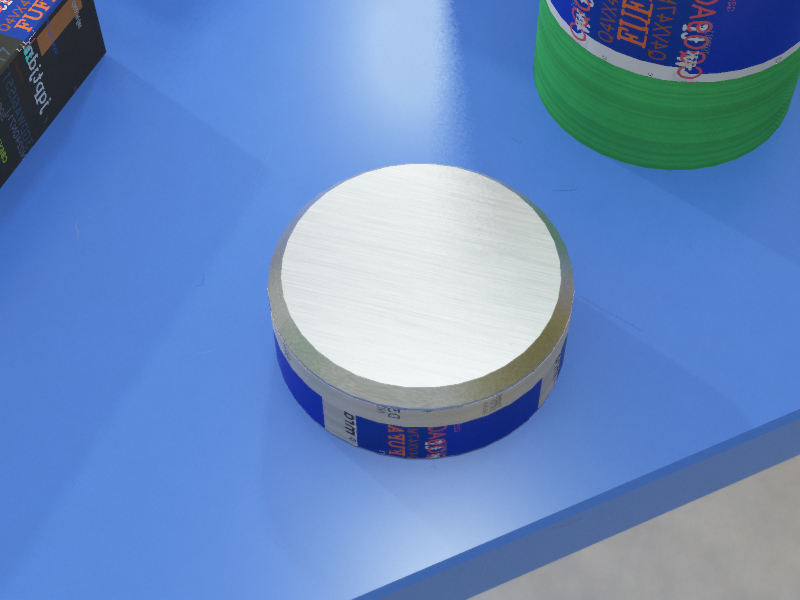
Prompt: Checking: how far is the can at (420, 309) from my camera right now? I need it in centimetres. Number only.
Response: 37.0

Prompt: i need the depth for the spot at (337, 414)
I need it in centimetres. Number only.
Response: 37.1

Prompt: Does the spot at (720, 161) fall at a range of less than 100 cm from the camera? Return a boolean.
Response: True

Prompt: How far into the scene is the spot at (148, 409), counting from the camera? I need it in centimetres. Number only.
Response: 39.3

Prompt: please estimate depth for the spot at (575, 266)
I need it in centimetres. Number only.
Response: 42.2

